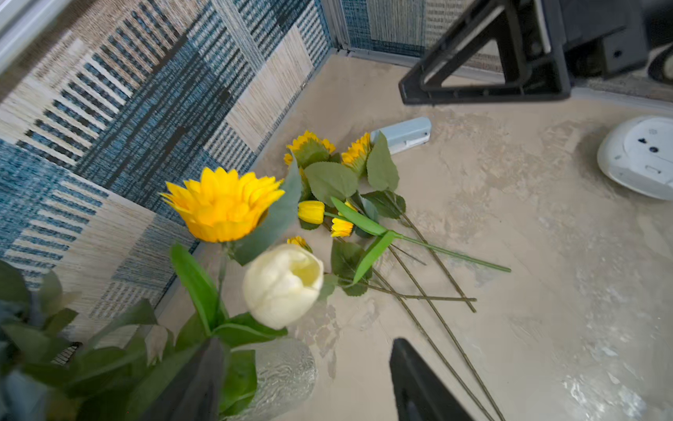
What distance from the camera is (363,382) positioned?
37.7cm

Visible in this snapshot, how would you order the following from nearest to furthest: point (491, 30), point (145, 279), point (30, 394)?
point (30, 394), point (491, 30), point (145, 279)

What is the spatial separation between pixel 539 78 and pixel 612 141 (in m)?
0.358

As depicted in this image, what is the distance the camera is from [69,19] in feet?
0.899

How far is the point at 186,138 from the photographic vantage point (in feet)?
1.469

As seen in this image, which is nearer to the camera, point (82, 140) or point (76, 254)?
point (82, 140)

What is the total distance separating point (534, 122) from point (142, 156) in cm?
63.9

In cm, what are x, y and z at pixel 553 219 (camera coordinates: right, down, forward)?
(30.1, 1.2, 39.6)

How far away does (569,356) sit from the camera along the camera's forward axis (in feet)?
1.122

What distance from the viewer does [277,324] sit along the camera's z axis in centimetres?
12.5

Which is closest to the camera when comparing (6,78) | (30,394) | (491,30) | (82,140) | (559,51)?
(30,394)

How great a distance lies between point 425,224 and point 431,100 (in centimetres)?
29.5

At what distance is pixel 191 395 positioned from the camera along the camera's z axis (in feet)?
0.225

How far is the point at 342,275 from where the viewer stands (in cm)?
42.6

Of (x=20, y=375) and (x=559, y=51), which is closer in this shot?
(x=20, y=375)

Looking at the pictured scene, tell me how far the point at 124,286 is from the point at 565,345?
0.666 meters

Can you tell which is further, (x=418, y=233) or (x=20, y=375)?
(x=418, y=233)

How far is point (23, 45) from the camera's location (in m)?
0.240

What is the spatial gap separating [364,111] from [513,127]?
10.18 inches

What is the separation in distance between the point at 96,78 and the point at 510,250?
1.991 feet

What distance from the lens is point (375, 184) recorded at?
438mm

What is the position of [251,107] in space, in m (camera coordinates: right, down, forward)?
(-0.183, -0.205, 0.536)

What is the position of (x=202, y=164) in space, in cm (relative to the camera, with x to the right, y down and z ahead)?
(-26.5, -8.4, 49.2)
